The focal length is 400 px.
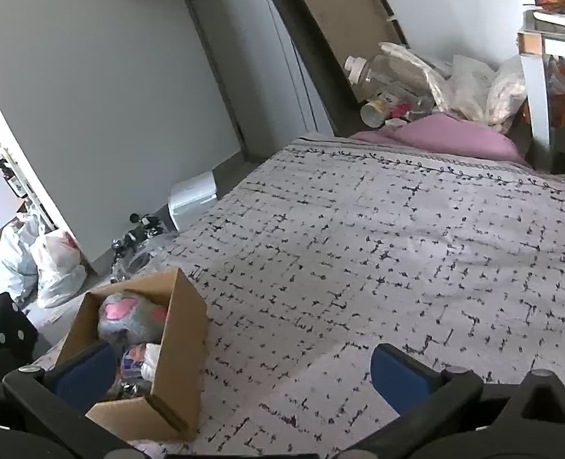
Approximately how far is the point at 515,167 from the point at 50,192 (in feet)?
4.709

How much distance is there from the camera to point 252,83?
159.7 centimetres

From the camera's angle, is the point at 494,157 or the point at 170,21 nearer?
the point at 494,157

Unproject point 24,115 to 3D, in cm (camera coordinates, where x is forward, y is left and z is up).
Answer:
(114.7, 89.4, 42.0)

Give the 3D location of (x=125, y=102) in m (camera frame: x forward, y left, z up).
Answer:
(1.427, 0.605, 0.508)

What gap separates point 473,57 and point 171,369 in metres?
1.050

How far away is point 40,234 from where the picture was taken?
1.395 m

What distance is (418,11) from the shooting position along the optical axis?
959 millimetres

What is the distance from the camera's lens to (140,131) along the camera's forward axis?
1.507m

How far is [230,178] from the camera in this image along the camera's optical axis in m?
1.833

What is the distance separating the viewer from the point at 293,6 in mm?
811

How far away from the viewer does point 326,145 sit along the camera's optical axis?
0.794 m

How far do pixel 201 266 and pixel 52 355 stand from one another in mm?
281

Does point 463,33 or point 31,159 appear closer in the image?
point 463,33

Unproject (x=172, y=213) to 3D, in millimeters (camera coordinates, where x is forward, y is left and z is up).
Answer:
(1497, 422, 64)

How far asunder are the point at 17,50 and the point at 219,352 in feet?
4.213

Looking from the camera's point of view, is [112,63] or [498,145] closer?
[498,145]

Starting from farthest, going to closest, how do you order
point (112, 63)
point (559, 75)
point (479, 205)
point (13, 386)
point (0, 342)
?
1. point (112, 63)
2. point (0, 342)
3. point (559, 75)
4. point (479, 205)
5. point (13, 386)

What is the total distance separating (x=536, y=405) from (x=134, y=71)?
1.633m

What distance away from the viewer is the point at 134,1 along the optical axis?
51.72 inches

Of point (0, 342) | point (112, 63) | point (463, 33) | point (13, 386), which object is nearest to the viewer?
point (13, 386)

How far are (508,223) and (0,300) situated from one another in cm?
148.6

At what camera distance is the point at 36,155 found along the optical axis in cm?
122.1
